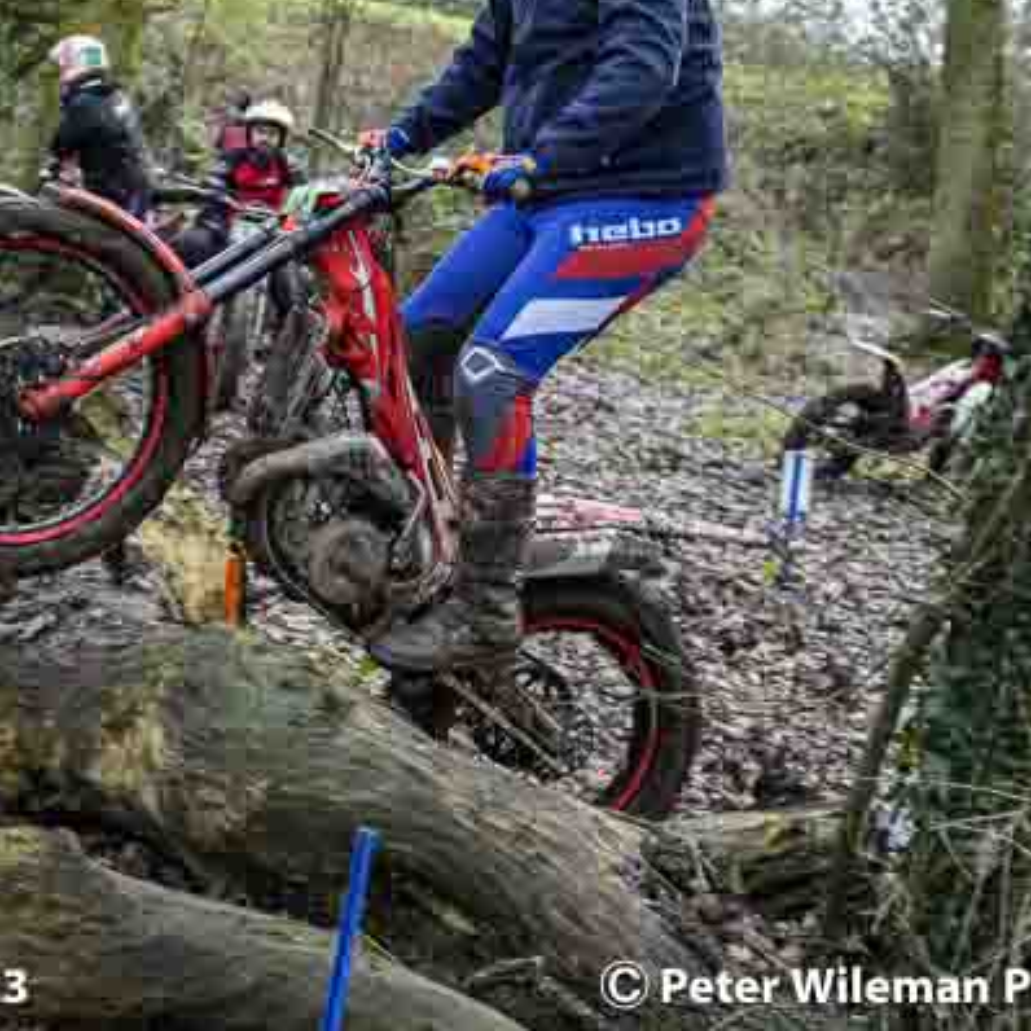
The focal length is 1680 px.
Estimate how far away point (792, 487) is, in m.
7.840
